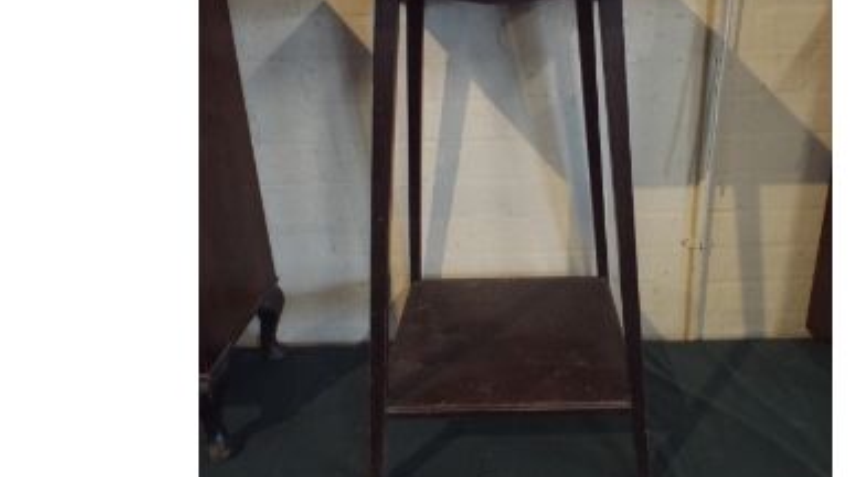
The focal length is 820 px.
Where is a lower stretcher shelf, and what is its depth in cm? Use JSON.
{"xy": [508, 347], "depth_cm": 113.5}
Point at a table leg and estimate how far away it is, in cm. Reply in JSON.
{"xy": [383, 215], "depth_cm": 98.2}
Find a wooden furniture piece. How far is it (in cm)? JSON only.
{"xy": [226, 195], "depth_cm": 115.0}
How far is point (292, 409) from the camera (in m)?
1.209
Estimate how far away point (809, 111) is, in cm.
126.6
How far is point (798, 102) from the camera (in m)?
1.262
